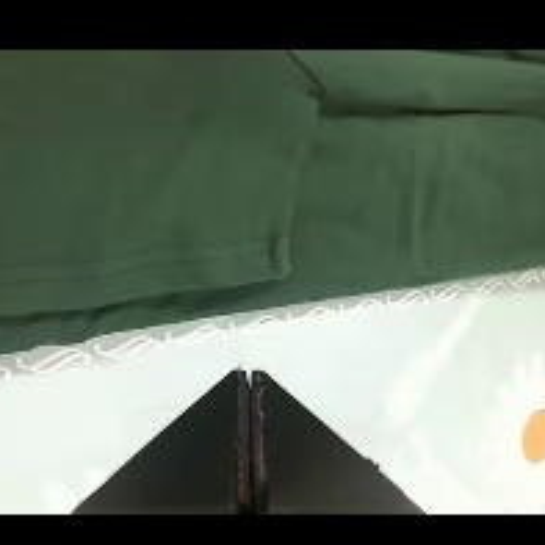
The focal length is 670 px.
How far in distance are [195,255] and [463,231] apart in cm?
18.5

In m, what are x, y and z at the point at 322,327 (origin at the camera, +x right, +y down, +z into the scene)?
(0.027, 0.031, 0.367)

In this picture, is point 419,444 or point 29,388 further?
point 419,444

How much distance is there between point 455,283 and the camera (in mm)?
419

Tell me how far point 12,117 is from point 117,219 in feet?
0.202

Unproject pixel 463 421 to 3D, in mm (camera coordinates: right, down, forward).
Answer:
(123, 96, 427)

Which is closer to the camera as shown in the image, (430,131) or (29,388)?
(29,388)

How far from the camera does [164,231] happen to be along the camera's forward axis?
317mm

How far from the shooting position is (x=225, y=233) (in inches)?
13.15

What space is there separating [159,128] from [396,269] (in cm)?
16.4

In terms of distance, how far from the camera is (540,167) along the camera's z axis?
45.3 centimetres

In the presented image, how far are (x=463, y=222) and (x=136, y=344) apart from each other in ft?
0.731

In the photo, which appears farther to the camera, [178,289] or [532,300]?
[532,300]

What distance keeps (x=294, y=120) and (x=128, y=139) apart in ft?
0.301

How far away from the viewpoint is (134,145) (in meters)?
0.307

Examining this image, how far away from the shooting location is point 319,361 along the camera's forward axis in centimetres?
36.7

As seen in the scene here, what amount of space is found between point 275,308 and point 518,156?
0.208 m

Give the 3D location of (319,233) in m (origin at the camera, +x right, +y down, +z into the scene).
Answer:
(0.026, -0.021, 0.364)

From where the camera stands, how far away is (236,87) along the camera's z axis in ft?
1.091

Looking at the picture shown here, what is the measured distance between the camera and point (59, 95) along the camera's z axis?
290mm

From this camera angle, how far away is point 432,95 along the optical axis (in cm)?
40.0
